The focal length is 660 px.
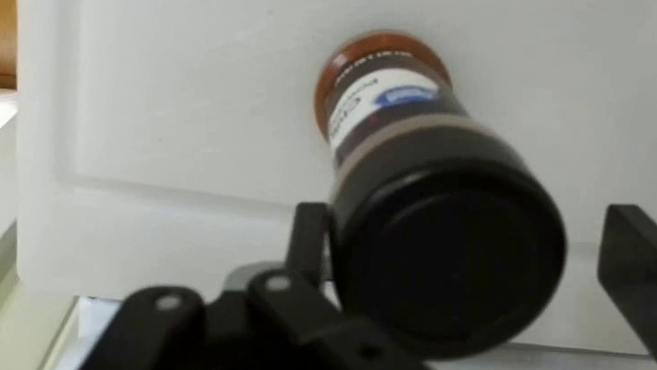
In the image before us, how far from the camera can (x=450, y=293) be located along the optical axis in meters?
0.15

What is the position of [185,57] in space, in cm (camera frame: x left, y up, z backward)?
(5.0, 4.5, -23.1)

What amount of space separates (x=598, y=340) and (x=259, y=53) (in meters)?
0.20

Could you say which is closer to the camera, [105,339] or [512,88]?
[105,339]

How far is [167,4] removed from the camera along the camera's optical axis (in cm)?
22.3

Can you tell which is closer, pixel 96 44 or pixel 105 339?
pixel 105 339

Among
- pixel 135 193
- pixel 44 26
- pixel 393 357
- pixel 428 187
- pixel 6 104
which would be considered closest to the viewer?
pixel 393 357

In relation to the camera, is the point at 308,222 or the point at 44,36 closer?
the point at 308,222

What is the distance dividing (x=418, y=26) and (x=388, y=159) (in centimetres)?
9.4

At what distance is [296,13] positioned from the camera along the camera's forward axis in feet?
0.74

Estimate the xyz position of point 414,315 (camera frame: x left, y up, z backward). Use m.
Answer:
(-0.020, -0.031, -0.156)

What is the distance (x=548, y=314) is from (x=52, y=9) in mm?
235

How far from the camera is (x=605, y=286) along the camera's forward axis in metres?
0.16

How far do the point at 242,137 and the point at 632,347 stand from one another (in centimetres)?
20.6

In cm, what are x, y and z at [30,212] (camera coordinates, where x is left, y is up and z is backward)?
(11.5, -1.0, -25.6)

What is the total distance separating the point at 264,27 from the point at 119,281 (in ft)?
0.40

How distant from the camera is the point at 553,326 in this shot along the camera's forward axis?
0.971 ft

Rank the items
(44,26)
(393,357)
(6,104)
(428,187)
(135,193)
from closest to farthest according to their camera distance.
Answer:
1. (393,357)
2. (428,187)
3. (44,26)
4. (135,193)
5. (6,104)

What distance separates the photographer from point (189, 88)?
0.774 ft

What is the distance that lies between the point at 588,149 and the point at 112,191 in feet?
0.61

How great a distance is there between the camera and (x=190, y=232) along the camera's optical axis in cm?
26.1

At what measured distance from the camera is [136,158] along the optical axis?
24.6 centimetres

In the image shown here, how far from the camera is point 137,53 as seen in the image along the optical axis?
230 millimetres
